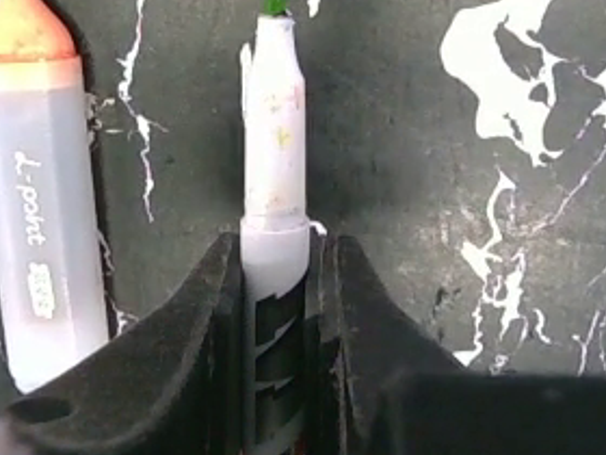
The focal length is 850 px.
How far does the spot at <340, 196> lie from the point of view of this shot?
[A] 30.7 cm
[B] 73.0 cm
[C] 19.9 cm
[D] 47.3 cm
C

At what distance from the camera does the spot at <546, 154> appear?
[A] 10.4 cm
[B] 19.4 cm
B

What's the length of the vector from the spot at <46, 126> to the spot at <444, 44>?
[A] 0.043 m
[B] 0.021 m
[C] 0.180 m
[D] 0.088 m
D

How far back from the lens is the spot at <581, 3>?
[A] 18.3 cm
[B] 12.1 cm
A

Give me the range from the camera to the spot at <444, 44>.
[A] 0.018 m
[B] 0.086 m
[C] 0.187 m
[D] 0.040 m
C

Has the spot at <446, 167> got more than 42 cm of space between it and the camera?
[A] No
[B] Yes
A

